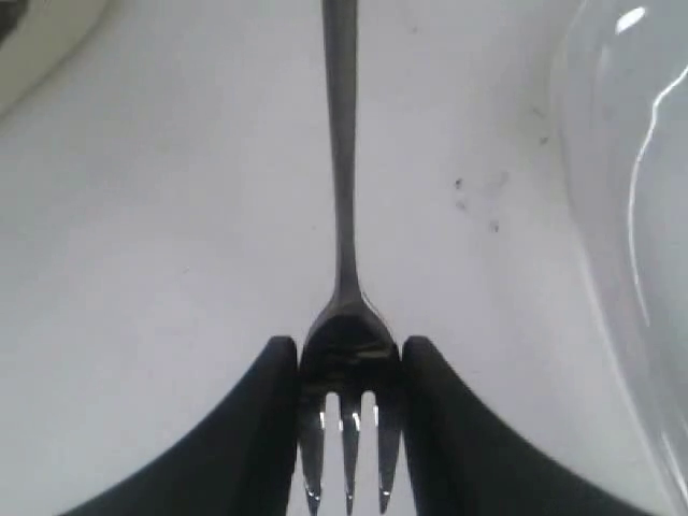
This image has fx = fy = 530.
Measured from the camera, pixel (234,479) is 0.066 m away.
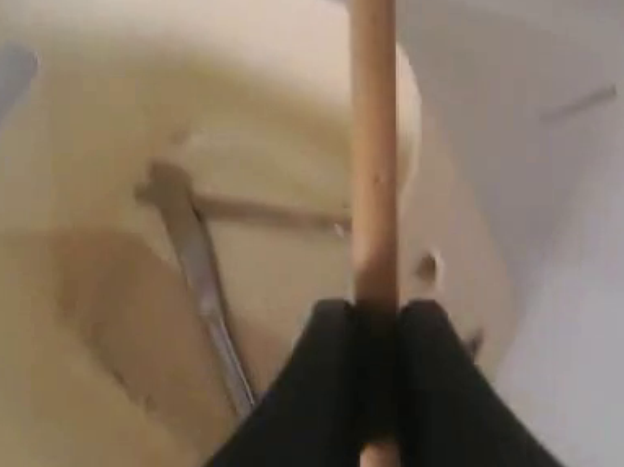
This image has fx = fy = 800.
Measured from the camera, pixel (474,90) is 0.403 m away.
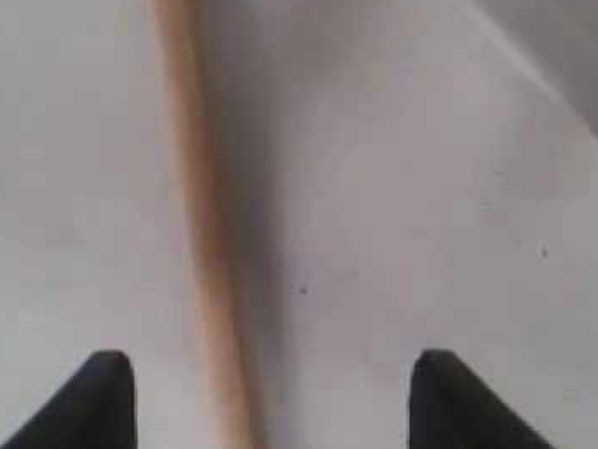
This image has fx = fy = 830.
Measured from the camera, pixel (490,221) is 0.143 m away.
